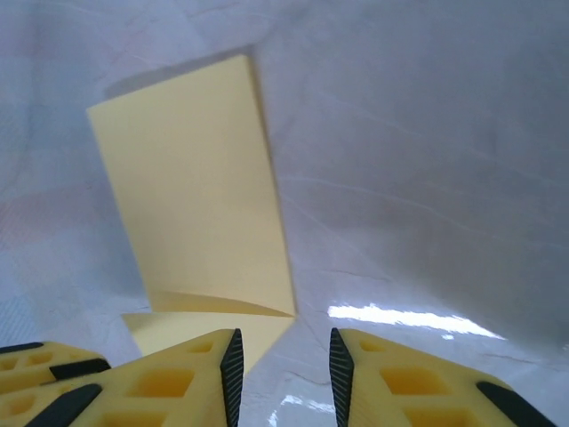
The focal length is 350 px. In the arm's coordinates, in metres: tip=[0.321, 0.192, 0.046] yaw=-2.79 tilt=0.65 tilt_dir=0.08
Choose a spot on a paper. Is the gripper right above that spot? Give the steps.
Paper: pixel (196, 197)
Going straight down, the gripper lands at: (345, 292)
Gap right in the image ≈ -0.071 m
Gap up in the image ≈ 0.024 m
Image right, in the arm's axes = (cos(yaw), sin(yaw)) = (cos(-2.79), sin(-2.79)) = (-0.939, -0.344)
Image up, in the arm's axes = (-sin(yaw), cos(yaw)) = (0.344, -0.939)
Move = gap right × image right + gap up × image up = -0.071 × (-0.939, -0.344) + 0.024 × (0.344, -0.939) = (0.075, 0.002) m
New position = tip + move = (0.321, 0.192) + (0.075, 0.002) = (0.396, 0.194) m
Length of the move = √(0.075² + 0.002²) = 0.075 m
Lined up (within 0.02 m)? 0.075 ≥ 0.02, so no
